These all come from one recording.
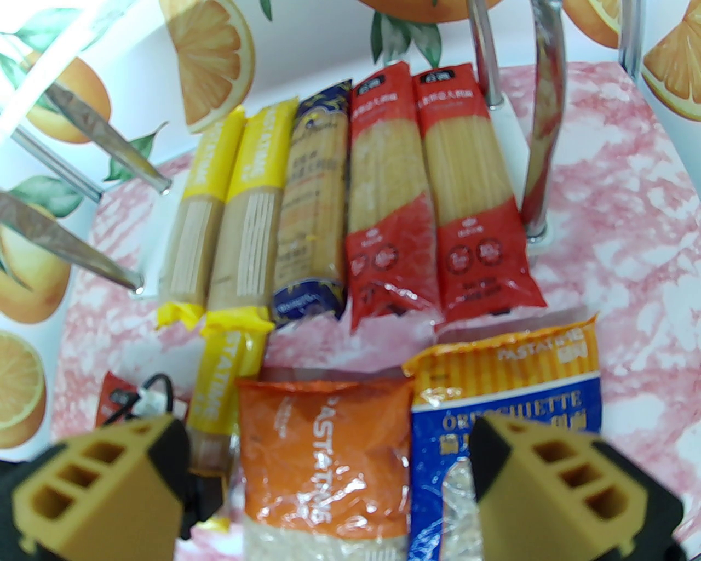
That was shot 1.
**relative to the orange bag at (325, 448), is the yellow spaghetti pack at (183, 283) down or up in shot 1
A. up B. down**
A.

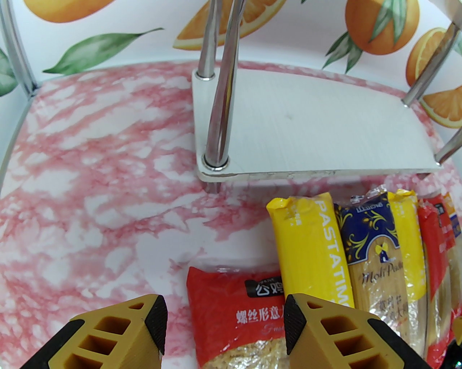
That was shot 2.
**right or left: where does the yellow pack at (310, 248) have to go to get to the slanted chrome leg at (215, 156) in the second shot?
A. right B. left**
B.

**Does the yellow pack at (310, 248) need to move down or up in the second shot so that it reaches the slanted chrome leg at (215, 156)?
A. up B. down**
A.

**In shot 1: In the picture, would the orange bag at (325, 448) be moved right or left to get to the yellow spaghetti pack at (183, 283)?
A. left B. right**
A.

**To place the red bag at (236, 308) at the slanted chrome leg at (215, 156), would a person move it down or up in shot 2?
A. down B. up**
B.

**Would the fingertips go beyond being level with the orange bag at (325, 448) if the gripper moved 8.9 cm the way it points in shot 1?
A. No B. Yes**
A.

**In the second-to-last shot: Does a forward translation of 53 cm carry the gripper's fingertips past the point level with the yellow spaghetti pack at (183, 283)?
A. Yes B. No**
A.

